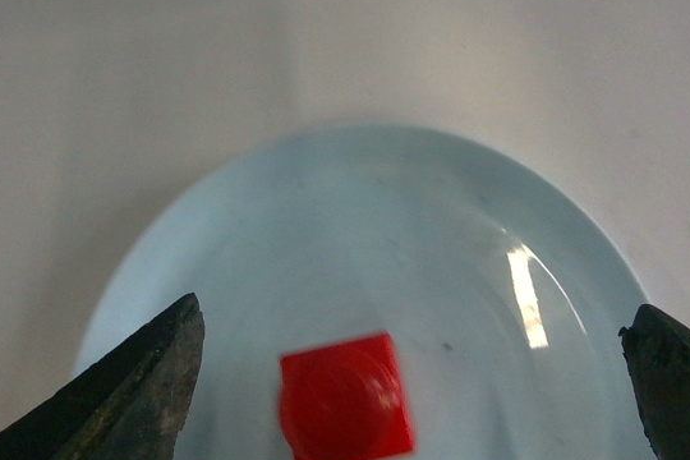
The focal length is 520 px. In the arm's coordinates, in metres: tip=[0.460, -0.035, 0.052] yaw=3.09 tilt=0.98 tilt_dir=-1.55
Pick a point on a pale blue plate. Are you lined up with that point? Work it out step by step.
Pale blue plate: pixel (461, 225)
Going straight down, the gripper lands at: (420, 366)
Error right in the picture ≈ 0.016 m
Error up in the picture ≈ 0.049 m
Picture right, in the arm's axes = (cos(yaw), sin(yaw)) = (cos(3.09), sin(3.09)) = (-0.999, 0.052)
Picture up, in the arm's axes = (-sin(yaw), cos(yaw)) = (-0.052, -0.999)
Move = error right * picture right + error up * picture up = 0.016 * (-0.999, 0.052) + 0.049 * (-0.052, -0.999) = (-0.019, -0.048) m
Goal = tip + move = (0.460, -0.035) + (-0.019, -0.048) = (0.441, -0.083) m
Distance to move = sqrt((-0.019)^2 + (-0.048)^2) = 0.052 m
Lined up (within 0.02 m)? 0.052 >= 0.02, so no
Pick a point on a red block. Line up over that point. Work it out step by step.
Red block: pixel (343, 401)
Going straight down, the gripper lands at: (420, 366)
Error right in the picture ≈ -0.017 m
Error up in the picture ≈ -0.015 m
Picture right, in the arm's axes = (cos(yaw), sin(yaw)) = (cos(3.09), sin(3.09)) = (-0.999, 0.052)
Picture up, in the arm's axes = (-sin(yaw), cos(yaw)) = (-0.052, -0.999)
Move = error right * picture right + error up * picture up = -0.017 * (-0.999, 0.052) + (-0.015) * (-0.052, -0.999) = (0.018, 0.014) m
Goal = tip + move = (0.460, -0.035) + (0.018, 0.014) = (0.478, -0.021) m
Distance to move = sqrt(0.018^2 + 0.014^2) = 0.023 m
Lined up before the move (within 0.02 m)? 0.023 >= 0.02, so no
